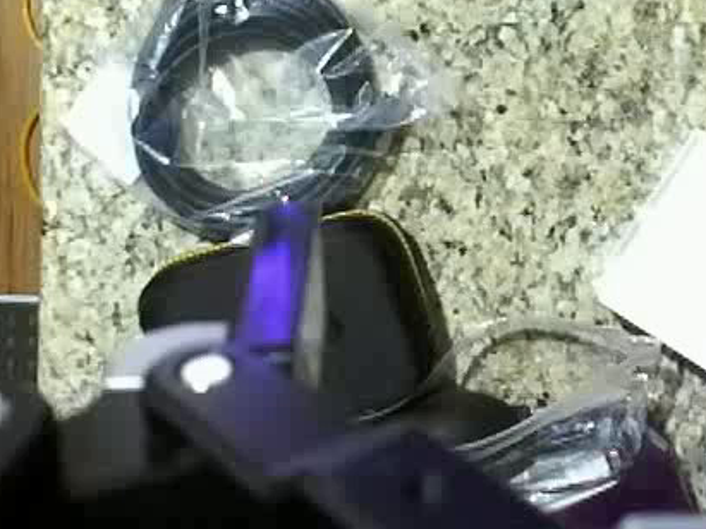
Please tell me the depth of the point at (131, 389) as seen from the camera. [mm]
124
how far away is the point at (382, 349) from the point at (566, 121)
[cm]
15.3
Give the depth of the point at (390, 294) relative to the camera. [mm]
626
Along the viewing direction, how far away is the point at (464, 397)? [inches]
25.7
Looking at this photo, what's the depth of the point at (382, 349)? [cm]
63.0
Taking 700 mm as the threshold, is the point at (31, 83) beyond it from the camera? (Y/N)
Y
